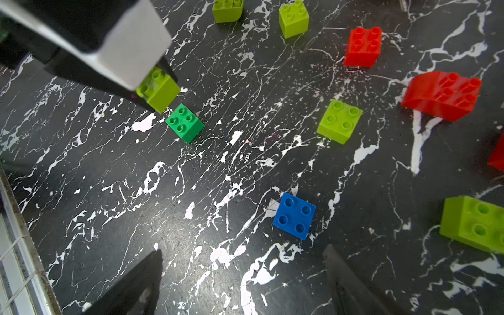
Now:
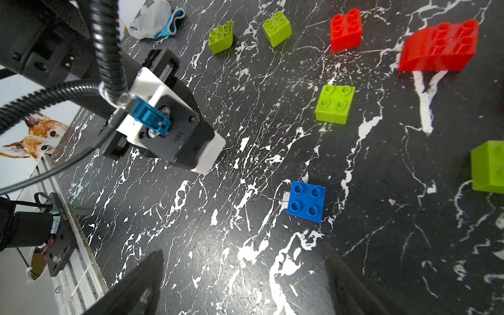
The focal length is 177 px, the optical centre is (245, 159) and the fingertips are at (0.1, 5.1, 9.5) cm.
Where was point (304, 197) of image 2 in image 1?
[293, 212]
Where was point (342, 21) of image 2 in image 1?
[363, 36]
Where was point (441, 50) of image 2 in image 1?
[445, 98]
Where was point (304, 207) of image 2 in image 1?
[291, 222]
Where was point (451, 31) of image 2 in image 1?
[457, 82]
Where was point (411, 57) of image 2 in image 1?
[417, 96]
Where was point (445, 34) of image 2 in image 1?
[451, 84]
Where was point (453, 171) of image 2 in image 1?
[427, 213]
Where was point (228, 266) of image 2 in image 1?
[198, 265]
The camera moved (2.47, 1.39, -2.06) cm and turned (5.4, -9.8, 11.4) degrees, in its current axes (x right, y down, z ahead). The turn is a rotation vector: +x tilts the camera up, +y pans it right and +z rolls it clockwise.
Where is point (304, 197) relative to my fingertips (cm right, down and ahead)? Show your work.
Same point in image 1: (293, 212)
Lens distortion: small
With the camera's turn undone = (293, 212) rotated by (-5.4, 9.8, -11.4) degrees = (342, 220)
Parallax in x = 342 − 304 = 38 px
Pixels from centre = 342 − 245 = 97 px
Depth = (focal length × move right − pixels from centre × move ahead) / parallax = (177 × 2.47 − 97 × (-2.06)) / 38 = (437.19 − (-199.82)) / 38 = 637.01 / 38 = 16.8 cm
Right of the camera ≈ 5.6 cm
Down from the camera ≈ 3.4 cm
Offset = (right, down, depth) − fingertips = (5.6, 3.4, 16.8) − (0.1, 5.1, 9.5) = (5.5, -1.7, 7.3) cm
Between the fingers? no
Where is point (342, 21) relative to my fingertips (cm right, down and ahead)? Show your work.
Same point in image 1: (363, 36)
Lens distortion: small, but non-square pixels can throw off triangulation
Estimated depth ≈ 21.3 cm
Right of the camera ≈ 11.8 cm
Down from the camera ≈ -15.5 cm
Offset = (right, down, depth) − fingertips = (11.8, -15.5, 21.3) − (0.1, 5.1, 9.5) = (11.7, -20.6, 11.8) cm
Between the fingers? no
